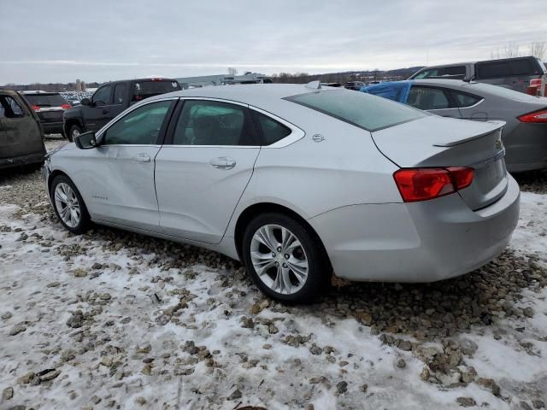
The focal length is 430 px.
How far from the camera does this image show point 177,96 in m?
3.75

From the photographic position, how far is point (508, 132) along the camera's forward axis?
17.3 ft

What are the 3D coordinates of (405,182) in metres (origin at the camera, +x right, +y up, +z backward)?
(0.73, 0.12, -2.39)

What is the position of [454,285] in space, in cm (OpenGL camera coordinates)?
(135, -60, -323)

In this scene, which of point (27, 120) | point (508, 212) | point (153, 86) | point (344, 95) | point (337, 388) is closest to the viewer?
point (337, 388)

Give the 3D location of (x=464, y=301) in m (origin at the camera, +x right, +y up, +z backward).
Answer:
(1.32, -0.67, -3.00)

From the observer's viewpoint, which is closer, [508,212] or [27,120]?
[508,212]

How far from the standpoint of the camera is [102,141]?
426 cm

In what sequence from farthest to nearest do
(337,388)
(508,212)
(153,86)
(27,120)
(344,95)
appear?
(153,86), (27,120), (344,95), (508,212), (337,388)

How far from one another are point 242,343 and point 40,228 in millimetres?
3556

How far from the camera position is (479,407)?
2096 mm

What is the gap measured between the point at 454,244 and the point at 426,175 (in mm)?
435

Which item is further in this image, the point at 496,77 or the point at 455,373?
the point at 496,77

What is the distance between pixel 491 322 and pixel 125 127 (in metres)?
3.45

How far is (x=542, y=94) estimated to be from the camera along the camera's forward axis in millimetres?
10859

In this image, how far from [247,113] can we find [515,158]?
3831 mm

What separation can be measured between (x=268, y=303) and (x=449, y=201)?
1455 millimetres

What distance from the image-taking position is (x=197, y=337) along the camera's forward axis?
110 inches

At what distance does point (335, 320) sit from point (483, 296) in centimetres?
109

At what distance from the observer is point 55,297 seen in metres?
3.40

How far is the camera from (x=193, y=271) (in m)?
3.78

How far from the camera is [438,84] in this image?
5973 mm
